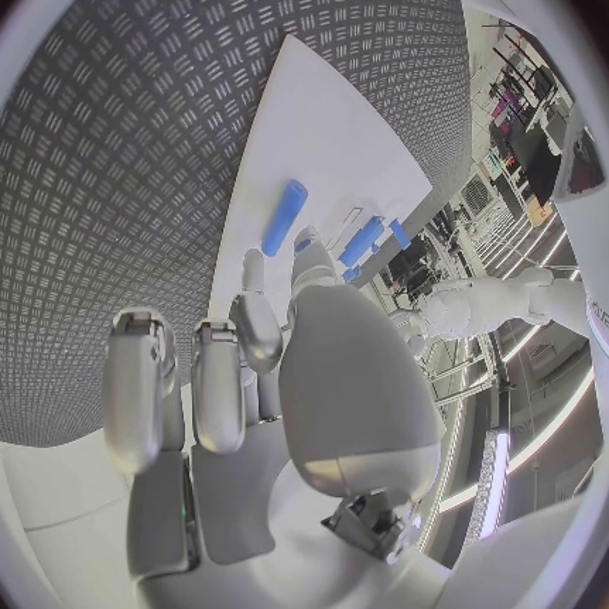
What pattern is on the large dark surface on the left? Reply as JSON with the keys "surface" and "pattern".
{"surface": "large dark grey surface", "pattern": "groups of short parallel light dashes set in alternating directions"}

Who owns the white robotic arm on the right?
The photo can't show who owns the arm, so I can't tell.

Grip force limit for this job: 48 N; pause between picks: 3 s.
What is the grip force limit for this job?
The grip force limit is 48 N.

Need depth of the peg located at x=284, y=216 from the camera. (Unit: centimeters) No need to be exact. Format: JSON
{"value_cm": 13}

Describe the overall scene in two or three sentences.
A silver-grey robotic hand reaches toward a white board or tabletop that holds several blue pieces, including a rod-like one. A dark patterned surface lies beside the board, and a white robotic arm is visible on the right. Behind it is an indoor work area with bright strip lights and assorted equipment.

